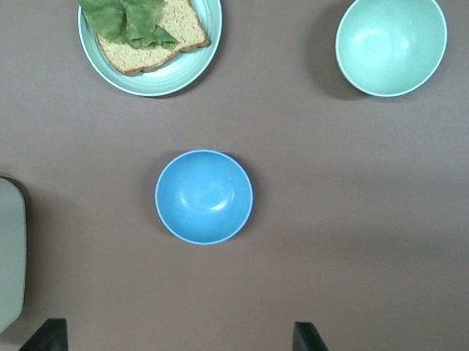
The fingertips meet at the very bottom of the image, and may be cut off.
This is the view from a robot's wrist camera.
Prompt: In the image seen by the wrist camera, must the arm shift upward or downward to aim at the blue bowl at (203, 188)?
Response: up

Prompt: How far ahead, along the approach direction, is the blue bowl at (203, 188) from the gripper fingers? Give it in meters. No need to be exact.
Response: 0.42

